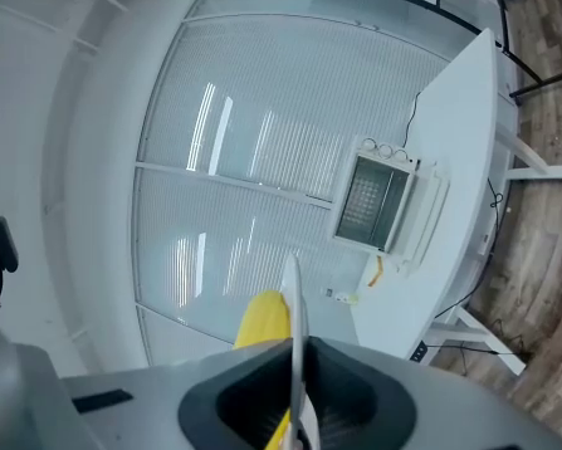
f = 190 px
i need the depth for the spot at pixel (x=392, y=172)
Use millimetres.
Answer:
Estimated at 678 mm.
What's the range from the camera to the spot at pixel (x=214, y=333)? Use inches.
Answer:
The spot at pixel (x=214, y=333) sits about 48.9 in away.
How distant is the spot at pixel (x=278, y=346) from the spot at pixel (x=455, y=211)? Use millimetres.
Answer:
About 526 mm, straight-line.
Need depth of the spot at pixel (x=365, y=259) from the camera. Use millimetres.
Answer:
It's about 977 mm away.
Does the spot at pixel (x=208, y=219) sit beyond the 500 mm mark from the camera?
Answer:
Yes.
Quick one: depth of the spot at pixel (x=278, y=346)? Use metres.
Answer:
About 0.084 m from the camera.
